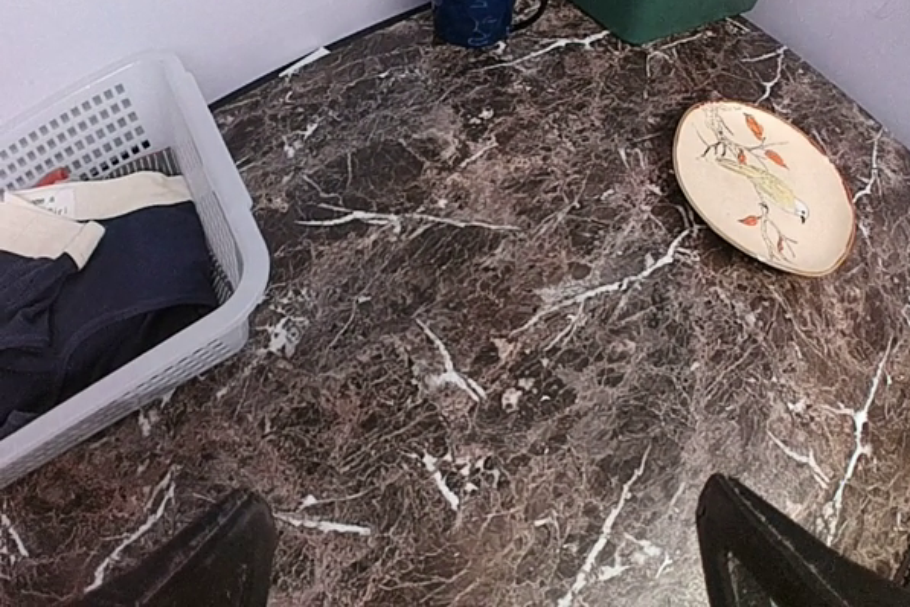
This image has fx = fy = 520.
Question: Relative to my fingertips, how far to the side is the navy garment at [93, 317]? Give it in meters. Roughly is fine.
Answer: From here, 0.25 meters to the left.

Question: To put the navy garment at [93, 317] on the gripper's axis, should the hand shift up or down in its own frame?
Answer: Shift down.

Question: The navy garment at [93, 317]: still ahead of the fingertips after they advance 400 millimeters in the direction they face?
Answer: No

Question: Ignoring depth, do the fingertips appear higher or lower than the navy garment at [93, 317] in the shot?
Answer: In the shot, the fingertips appear lower than the navy garment at [93, 317].

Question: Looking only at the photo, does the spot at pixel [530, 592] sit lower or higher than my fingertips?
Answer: In the photo, the spot at pixel [530, 592] appears lower than the fingertips.

